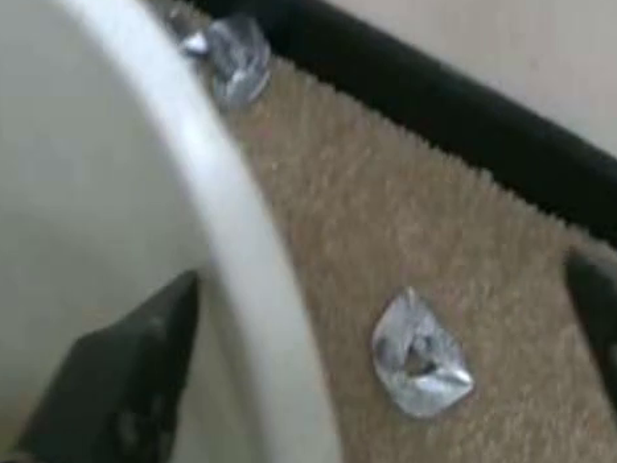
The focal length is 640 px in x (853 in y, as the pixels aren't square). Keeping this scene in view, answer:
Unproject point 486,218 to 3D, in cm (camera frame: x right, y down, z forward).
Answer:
(12.1, -0.7, 43.4)

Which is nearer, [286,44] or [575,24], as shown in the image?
[575,24]

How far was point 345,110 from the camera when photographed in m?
0.472

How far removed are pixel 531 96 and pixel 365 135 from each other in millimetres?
117

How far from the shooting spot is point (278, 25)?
0.478m

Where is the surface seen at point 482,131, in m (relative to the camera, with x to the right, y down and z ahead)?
(0.119, -0.052, 0.439)

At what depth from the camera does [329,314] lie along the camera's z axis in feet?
1.365

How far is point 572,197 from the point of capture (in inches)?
16.79

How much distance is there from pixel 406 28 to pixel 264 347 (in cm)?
34.7

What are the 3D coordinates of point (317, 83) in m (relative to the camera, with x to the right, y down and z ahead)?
(0.006, -0.082, 0.479)

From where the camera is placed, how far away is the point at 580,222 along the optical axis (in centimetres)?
42.9

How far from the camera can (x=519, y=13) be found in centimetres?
37.7

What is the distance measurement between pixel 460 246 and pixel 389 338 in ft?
0.236

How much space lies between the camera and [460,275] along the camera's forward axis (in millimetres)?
420

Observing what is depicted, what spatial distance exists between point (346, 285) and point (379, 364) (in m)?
0.048

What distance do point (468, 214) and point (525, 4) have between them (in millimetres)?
113

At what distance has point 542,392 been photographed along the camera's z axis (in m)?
0.383

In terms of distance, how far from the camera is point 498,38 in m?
0.398

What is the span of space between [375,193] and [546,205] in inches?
4.61
